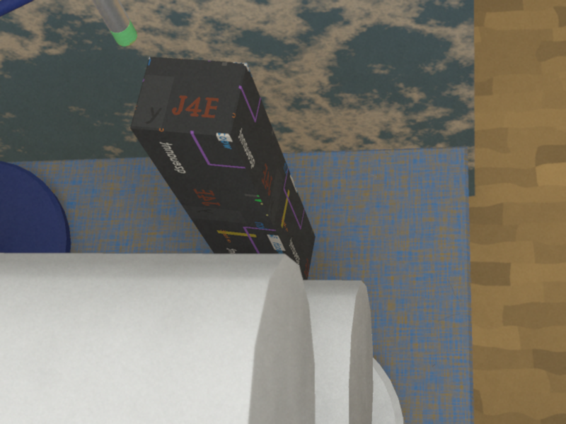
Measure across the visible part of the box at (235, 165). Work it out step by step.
Actual span ≈ 5.9 cm
Edges: (172, 190), (279, 148)
Span in the image = √((279 - 172)² + (190 - 148)²) = 115 px
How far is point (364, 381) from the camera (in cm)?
44.2
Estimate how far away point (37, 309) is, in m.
0.24
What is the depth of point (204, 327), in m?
0.23
